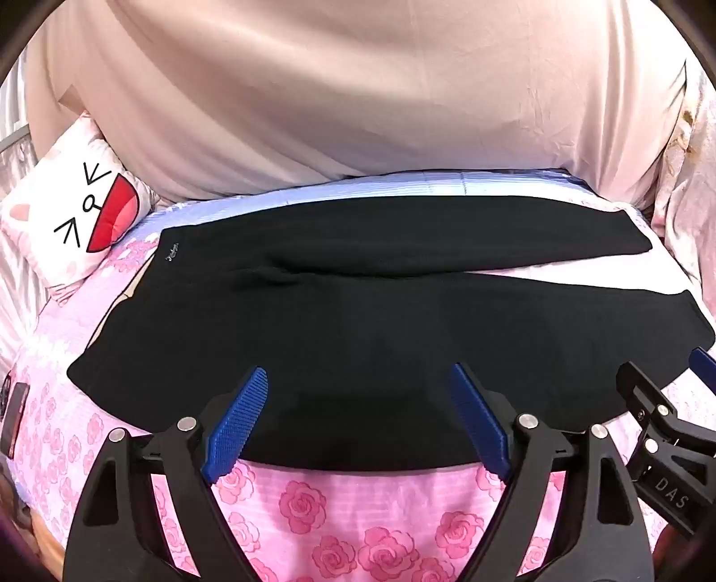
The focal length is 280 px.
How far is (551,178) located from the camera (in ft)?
1.405

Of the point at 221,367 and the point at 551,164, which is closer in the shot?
the point at 221,367

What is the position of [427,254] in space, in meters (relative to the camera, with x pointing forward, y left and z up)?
(0.274, -0.073, 0.038)

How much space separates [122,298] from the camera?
0.315m

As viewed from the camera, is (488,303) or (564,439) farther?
(488,303)

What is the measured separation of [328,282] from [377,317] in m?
0.062

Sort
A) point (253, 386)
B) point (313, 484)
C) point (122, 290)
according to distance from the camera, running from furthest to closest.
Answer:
point (122, 290)
point (313, 484)
point (253, 386)

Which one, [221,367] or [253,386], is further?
[221,367]

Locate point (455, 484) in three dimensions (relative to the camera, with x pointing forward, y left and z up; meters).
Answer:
(0.139, -0.065, -0.126)

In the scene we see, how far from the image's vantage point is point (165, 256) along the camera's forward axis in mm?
351

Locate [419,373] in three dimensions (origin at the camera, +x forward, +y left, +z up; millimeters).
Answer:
(204, -50, -64)

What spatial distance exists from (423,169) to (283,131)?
0.247 meters

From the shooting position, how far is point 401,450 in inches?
6.35

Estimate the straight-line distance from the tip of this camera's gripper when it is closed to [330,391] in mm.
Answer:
83

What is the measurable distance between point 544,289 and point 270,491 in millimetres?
310

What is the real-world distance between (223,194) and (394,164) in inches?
13.95

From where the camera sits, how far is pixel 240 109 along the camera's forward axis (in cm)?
33.3

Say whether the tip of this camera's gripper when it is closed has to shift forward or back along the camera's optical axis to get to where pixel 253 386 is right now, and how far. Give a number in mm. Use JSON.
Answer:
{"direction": "back", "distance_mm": 30}

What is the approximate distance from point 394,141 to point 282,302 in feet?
0.977

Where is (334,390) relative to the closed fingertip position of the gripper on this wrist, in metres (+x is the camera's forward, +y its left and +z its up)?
(0.069, 0.016, -0.041)

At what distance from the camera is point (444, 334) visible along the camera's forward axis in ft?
0.745

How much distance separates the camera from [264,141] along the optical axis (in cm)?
39.4

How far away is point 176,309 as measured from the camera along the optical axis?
0.261 metres

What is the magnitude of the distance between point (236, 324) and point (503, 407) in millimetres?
237

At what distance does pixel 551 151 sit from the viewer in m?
0.356

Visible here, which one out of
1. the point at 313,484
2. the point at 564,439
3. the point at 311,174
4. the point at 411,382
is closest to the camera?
the point at 564,439

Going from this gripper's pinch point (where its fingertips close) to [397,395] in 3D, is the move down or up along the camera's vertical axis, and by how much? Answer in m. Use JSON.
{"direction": "down", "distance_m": 0.043}
